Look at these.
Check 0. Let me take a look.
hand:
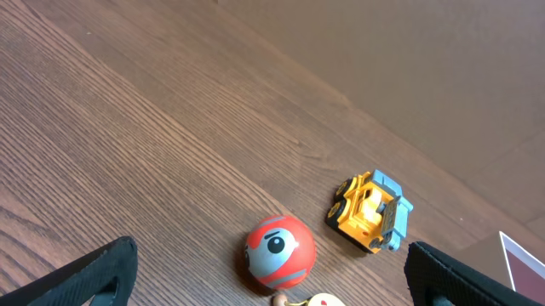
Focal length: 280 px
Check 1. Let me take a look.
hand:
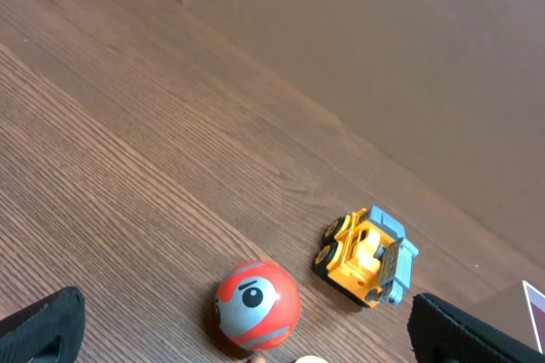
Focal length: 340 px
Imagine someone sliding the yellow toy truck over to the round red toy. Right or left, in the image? left
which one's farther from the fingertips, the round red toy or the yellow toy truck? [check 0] yellow toy truck
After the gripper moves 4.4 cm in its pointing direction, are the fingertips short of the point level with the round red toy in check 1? yes
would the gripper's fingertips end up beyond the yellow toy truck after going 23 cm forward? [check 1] yes
